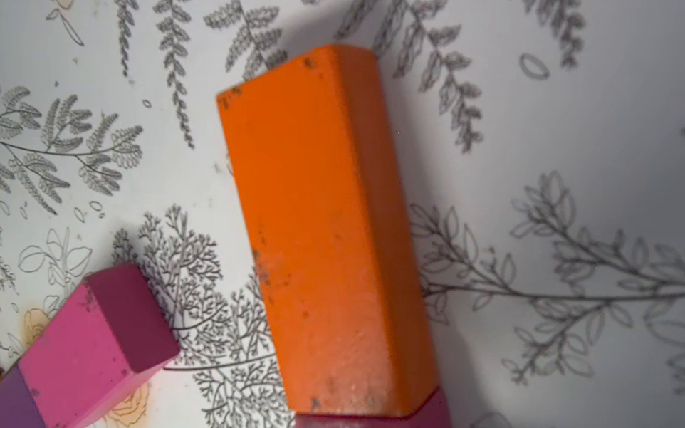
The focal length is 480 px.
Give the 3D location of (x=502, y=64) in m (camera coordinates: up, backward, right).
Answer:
(0.022, -0.077, 0.026)

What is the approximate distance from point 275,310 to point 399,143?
0.122 ft

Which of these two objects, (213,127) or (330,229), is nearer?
(330,229)

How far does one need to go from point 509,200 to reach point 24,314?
18.4cm

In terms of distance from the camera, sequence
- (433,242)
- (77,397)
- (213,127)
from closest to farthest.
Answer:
(433,242)
(213,127)
(77,397)

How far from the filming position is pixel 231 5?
0.356 ft

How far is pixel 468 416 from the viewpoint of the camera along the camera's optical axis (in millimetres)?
88

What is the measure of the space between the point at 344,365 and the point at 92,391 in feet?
0.296

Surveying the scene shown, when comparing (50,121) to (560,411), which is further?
(50,121)

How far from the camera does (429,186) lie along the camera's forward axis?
87 mm

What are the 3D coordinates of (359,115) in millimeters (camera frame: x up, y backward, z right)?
(15, -81, 3)

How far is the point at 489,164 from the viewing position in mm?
80

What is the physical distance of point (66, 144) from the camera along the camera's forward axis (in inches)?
6.00

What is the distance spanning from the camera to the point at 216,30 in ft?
0.368

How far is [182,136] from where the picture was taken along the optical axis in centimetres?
12.3

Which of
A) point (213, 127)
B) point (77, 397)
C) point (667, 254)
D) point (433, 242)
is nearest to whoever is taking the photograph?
point (667, 254)

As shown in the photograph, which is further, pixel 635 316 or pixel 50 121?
pixel 50 121

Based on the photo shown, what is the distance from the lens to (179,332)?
0.135m

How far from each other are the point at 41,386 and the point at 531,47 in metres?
0.164

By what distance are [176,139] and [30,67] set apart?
67 millimetres

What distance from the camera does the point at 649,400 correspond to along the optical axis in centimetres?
7.0

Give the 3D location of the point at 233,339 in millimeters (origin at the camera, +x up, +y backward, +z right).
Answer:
(-30, -123, -27)
